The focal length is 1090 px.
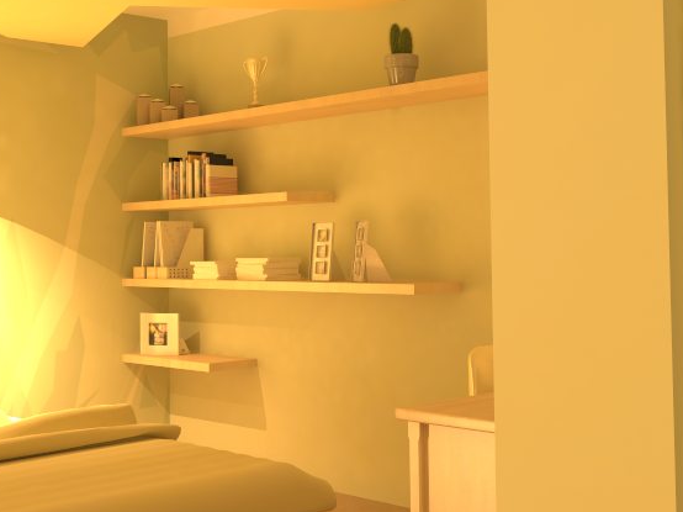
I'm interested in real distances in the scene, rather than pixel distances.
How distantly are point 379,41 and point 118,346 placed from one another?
2187 mm

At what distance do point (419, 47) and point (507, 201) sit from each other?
2915mm

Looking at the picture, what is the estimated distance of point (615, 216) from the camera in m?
1.73

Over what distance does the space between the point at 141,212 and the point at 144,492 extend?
291 cm

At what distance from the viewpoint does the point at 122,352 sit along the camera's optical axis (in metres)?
5.82

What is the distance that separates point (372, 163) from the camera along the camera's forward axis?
16.1ft

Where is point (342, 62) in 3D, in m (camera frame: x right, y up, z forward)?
(0.00, 0.90, 5.03)

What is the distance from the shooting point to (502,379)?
190 cm

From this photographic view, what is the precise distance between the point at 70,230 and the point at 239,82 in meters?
1.15

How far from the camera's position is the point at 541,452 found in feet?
6.05

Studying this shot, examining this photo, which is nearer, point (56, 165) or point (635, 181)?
point (635, 181)

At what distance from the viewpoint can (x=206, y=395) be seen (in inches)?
228

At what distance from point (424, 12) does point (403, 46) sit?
28 centimetres

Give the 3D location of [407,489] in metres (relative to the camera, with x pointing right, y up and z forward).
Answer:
(0.28, -1.00, 4.78)

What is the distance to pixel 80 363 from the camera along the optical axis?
5.65 meters

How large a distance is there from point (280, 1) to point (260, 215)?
50.5 inches

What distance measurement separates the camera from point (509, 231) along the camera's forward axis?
1.88m

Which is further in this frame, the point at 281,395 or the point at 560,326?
the point at 281,395

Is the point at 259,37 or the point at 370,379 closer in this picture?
the point at 370,379

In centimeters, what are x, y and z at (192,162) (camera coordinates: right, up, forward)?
(-75, 48, 552)

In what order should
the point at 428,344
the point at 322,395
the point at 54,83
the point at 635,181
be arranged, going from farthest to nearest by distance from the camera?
the point at 54,83
the point at 322,395
the point at 428,344
the point at 635,181

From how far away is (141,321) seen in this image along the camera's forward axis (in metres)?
5.80

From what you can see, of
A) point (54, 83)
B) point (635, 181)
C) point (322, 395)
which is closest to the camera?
point (635, 181)
